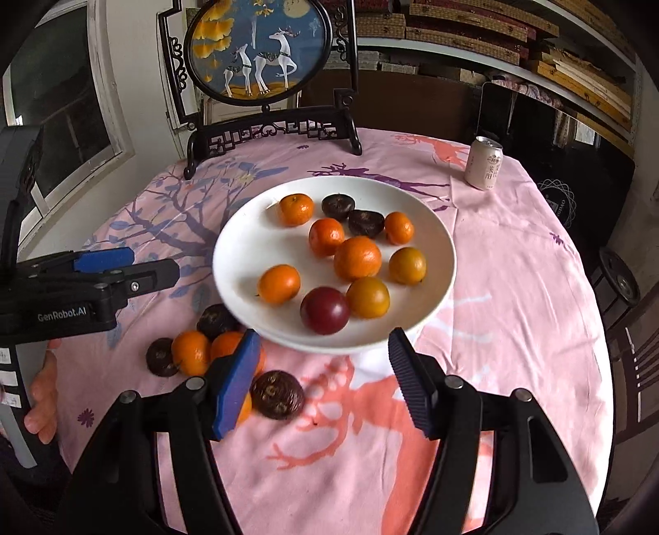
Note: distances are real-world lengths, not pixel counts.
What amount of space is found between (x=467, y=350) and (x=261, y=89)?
0.569 m

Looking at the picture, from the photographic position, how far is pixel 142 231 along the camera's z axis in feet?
1.162

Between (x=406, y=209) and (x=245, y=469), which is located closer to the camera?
(x=245, y=469)

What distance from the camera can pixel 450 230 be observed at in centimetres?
30.2

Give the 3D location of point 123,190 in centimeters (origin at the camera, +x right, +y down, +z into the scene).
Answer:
(-104.3, -40.5, 95.1)

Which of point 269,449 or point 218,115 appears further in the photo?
point 218,115

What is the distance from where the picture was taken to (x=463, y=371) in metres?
0.184

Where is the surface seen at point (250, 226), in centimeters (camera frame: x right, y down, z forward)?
(-9.4, -5.3, 30.2)

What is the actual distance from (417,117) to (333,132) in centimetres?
66.6

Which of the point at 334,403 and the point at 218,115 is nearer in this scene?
the point at 334,403

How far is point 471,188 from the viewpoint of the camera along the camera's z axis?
391 mm

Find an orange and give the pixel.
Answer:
(245, 405)

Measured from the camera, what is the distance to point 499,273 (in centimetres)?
25.2

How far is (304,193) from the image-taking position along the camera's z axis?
337 millimetres

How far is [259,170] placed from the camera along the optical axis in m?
0.436

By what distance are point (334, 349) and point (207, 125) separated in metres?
0.549

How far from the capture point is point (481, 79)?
771 millimetres

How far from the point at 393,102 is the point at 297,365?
1139mm
